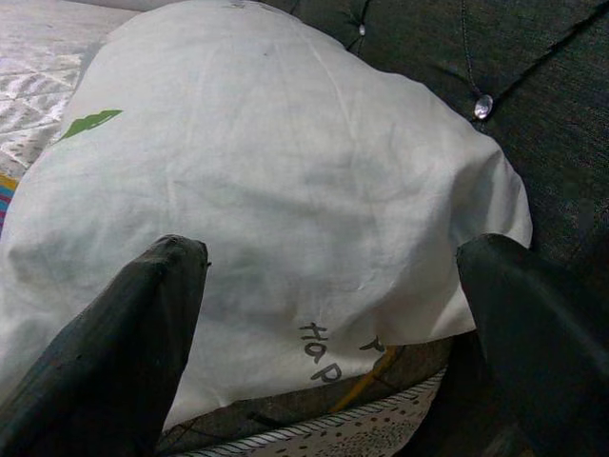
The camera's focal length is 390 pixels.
(1) Distance of point column 251, row 437 relative to point column 431, row 103? Use cm.
Solution: Approximately 27.0 cm.
(2) From the camera, how far is point column 238, row 353? Use cm.
Solution: It's roughly 23.1 cm from the lens.
(3) I want to know how far point column 424, row 49 is from point column 519, row 318. Use cm.
Solution: roughly 35.3 cm
(4) Could you estimate how far point column 431, row 103 is from the camera? Use cm.
Solution: 27.5 cm or so.
(5) Not the pixel distance, the real one: how far is point column 187, row 80 from point column 559, row 21? Use cm.
Solution: Straight line: 24.3 cm.
(6) Tell me which of point column 519, row 318 and point column 187, row 80 is more distant from the lens.
Solution: My answer is point column 187, row 80.
